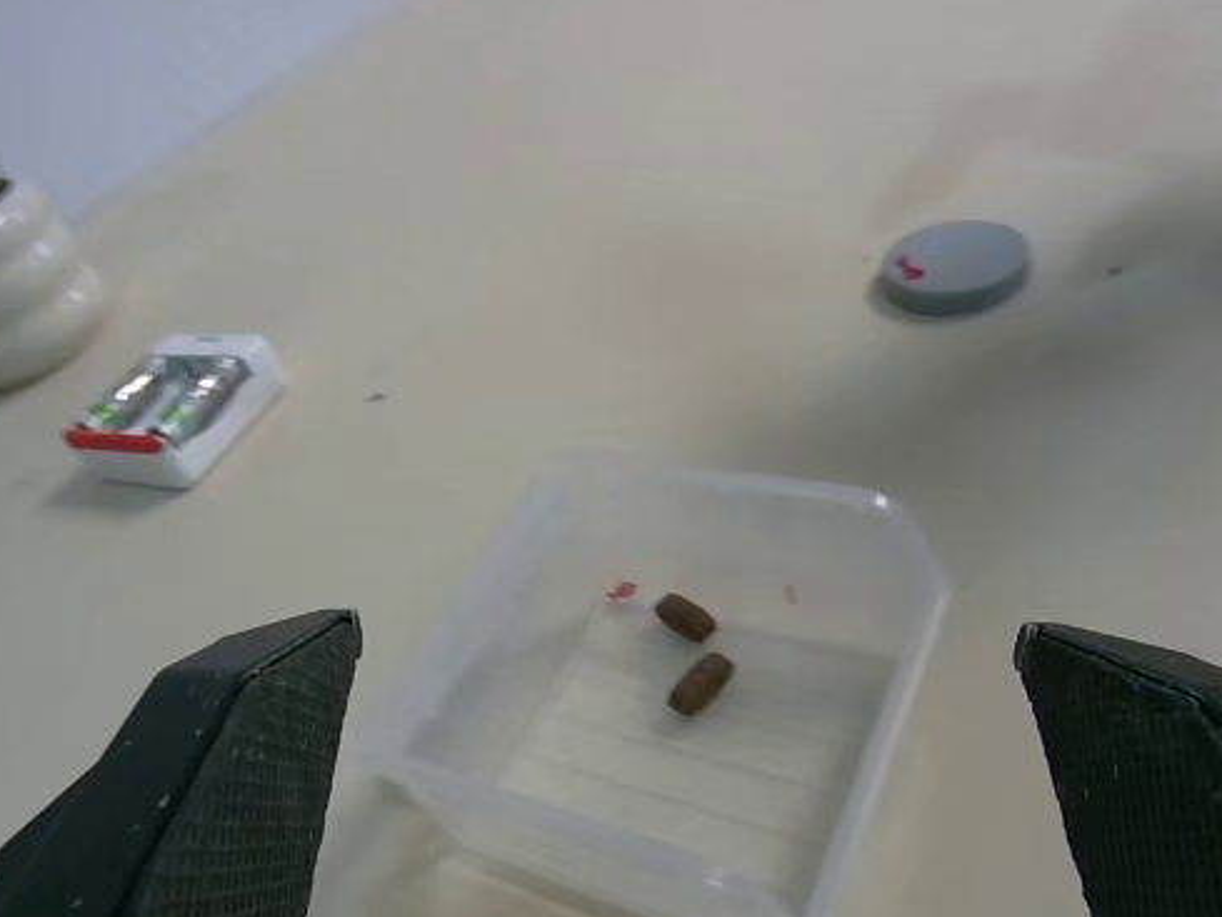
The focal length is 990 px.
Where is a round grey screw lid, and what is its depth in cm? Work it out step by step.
Location: (948, 271)
Edge pixels: (880, 275), (1029, 260)
Apparent span = √((1029 - 880)² + (275 - 260)²) = 150 px
Actual span ≈ 5.0 cm
Depth = focal length × actual span / apparent span = 990 × 5.0 / 150 = 33.0 cm
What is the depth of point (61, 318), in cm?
47.2
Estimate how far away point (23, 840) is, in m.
0.06
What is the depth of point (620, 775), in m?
0.24
